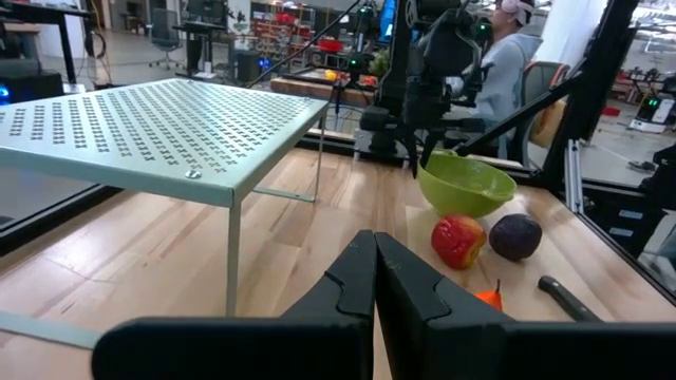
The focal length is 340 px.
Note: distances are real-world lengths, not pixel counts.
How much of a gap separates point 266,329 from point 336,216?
1.514 feet

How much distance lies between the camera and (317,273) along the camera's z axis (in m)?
0.371

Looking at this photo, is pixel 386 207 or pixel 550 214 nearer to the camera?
pixel 386 207

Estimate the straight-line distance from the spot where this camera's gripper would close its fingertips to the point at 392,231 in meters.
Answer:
0.376

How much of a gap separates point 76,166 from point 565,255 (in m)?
0.561

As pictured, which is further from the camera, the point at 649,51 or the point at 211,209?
the point at 649,51

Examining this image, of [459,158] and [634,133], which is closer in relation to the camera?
[459,158]

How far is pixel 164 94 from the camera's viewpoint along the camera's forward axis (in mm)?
385

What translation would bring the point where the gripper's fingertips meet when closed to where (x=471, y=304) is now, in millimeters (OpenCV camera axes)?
(14, 1, -47)

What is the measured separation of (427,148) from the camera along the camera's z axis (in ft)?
1.731

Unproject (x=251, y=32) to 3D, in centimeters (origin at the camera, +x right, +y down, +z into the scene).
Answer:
(-90.6, -163.8, 346.5)

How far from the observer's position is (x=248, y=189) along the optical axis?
0.213 metres

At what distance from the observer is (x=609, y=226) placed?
72.1 centimetres

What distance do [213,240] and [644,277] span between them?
560 millimetres

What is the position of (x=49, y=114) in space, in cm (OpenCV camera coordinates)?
(-23.1, -6.2, 26.8)

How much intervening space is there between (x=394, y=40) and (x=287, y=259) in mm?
497

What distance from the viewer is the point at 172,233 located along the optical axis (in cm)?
40.2

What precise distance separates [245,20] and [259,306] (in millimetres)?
3729

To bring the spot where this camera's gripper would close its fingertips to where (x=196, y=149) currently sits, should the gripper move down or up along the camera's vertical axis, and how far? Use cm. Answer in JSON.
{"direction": "up", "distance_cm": 5.0}

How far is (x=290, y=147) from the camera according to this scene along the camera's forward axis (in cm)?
30.4

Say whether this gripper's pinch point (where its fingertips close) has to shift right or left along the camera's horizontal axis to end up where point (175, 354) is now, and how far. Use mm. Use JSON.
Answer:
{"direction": "left", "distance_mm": 27}

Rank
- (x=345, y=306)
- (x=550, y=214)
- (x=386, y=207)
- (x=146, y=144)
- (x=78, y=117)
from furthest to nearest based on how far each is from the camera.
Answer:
(x=550, y=214), (x=386, y=207), (x=78, y=117), (x=146, y=144), (x=345, y=306)

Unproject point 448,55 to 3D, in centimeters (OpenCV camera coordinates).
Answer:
(13.4, -17.1, 42.4)

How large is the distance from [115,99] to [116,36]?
14.584 ft

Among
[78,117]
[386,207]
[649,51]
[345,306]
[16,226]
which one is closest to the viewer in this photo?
[345,306]

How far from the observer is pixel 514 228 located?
43.3 centimetres

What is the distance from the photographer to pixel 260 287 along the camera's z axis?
1.117 feet
